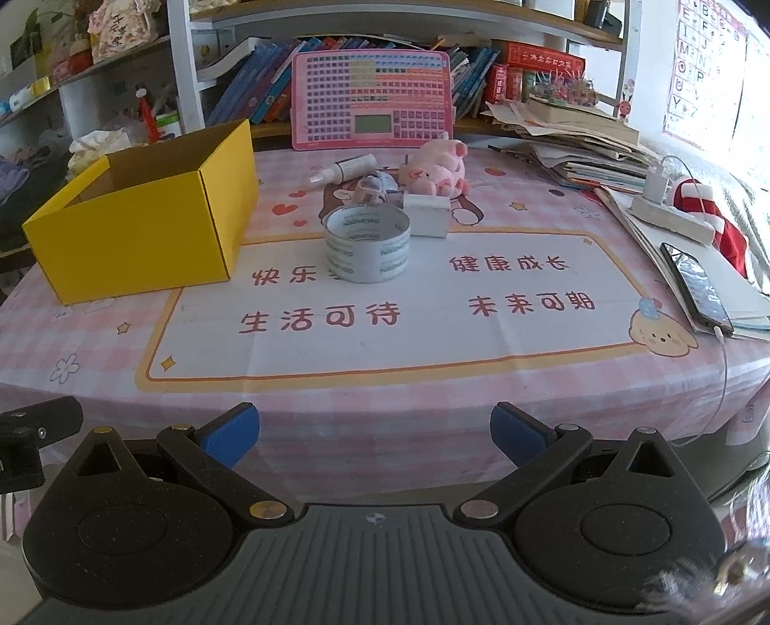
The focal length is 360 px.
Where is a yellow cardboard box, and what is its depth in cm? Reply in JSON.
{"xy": [159, 216], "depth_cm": 27.2}
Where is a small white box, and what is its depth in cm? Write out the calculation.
Location: (429, 213)
Opposite edges: (425, 236), (427, 195)
Span in the image = √((427 - 425)² + (236 - 195)²) = 41 px
Real span ≈ 4.6 cm
Depth = focal length × real span / span in the image = 360 × 4.6 / 41 = 40.4 cm
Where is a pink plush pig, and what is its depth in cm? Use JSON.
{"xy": [439, 153], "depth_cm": 43.1}
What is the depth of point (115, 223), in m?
0.265
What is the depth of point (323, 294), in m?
0.324
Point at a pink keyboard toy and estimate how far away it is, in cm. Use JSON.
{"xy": [351, 98], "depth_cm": 61.2}
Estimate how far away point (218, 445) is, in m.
0.099
